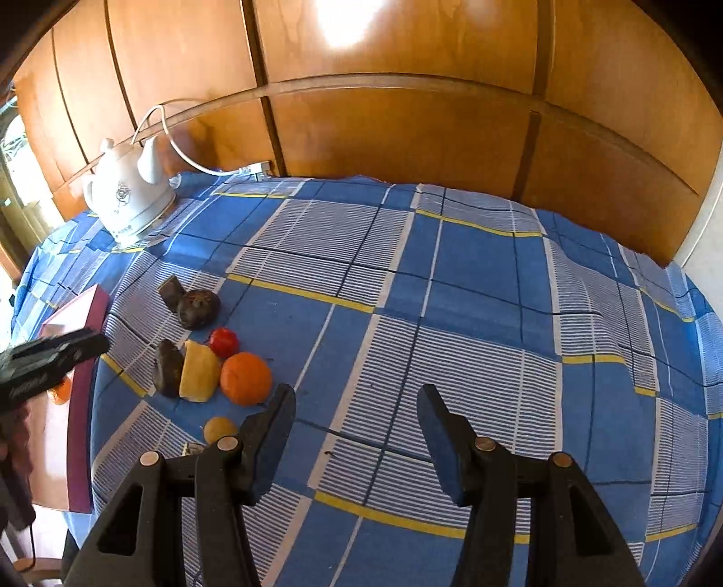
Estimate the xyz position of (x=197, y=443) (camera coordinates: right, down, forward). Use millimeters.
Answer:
(-125, 101, 177)

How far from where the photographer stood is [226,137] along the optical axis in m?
0.38

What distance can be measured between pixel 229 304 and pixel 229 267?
0.175ft

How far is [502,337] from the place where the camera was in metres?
0.21

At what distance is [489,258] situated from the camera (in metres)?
0.27

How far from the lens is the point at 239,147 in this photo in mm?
401

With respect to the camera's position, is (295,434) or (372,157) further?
(372,157)

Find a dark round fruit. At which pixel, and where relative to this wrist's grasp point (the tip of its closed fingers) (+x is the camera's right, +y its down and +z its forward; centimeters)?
(198, 308), offset (-15.0, -4.3, 10.4)

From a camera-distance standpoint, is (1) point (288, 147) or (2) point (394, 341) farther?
(1) point (288, 147)

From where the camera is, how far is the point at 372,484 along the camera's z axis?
0.16 meters

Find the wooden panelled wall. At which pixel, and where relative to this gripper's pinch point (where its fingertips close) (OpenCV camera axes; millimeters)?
(407,90), offset (66, -328, 140)

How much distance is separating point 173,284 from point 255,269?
3.58 inches

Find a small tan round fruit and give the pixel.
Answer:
(219, 429)

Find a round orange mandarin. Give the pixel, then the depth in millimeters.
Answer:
[246,378], 180 millimeters

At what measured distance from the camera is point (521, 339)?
8.38 inches

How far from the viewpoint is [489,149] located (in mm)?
300

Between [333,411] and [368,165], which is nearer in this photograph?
[333,411]

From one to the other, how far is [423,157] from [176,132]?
0.48m

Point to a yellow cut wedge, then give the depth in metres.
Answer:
(199,371), 0.188 metres

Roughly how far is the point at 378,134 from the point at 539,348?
34.1 cm

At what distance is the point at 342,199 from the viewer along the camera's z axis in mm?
347

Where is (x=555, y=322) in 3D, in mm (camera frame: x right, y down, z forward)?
(191, 6, 216)

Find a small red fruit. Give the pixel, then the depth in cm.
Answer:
(224, 342), 21.4 cm
